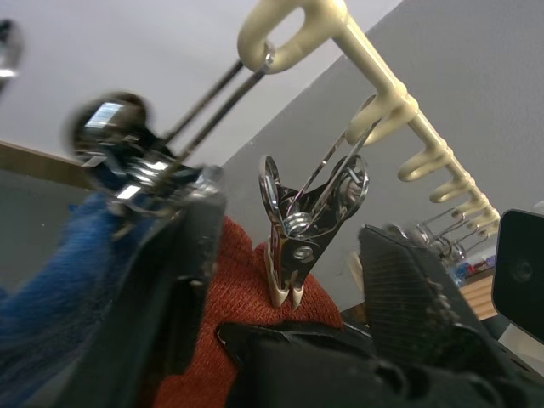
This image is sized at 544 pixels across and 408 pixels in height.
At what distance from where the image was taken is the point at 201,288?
0.06m

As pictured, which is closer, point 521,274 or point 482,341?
point 482,341

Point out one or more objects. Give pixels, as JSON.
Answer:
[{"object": "metal clip", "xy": [289, 246]}]

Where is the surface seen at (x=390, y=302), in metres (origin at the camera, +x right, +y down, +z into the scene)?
(0.029, 0.024, 0.082)

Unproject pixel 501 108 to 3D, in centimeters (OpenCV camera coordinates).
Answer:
(38.6, -16.3, 55.7)

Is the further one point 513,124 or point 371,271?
point 513,124

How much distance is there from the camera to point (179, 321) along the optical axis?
64 mm

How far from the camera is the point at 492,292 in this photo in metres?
0.15

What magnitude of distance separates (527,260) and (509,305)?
0.02m

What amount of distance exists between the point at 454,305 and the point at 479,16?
70.3 cm

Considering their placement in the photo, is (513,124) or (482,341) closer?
(482,341)

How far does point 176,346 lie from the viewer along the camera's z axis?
65 millimetres

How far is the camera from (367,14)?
0.74 m

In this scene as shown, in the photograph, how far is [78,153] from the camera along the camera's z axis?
9.4 centimetres

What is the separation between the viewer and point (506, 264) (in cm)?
13.9

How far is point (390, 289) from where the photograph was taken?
84 mm

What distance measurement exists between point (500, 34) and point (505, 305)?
23.92 inches
